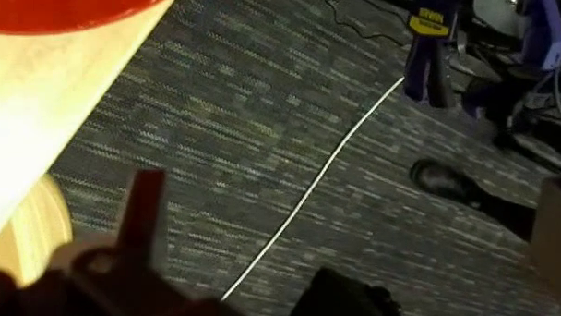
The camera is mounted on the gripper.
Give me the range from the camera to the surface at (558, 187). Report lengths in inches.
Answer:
6.2in.
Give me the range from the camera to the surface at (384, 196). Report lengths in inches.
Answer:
83.6in.
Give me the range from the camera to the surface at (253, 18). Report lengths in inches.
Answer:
62.4in.
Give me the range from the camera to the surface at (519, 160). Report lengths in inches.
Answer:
93.5in.
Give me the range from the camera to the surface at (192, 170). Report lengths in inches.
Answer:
66.8in.
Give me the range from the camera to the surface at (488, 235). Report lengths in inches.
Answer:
98.1in.
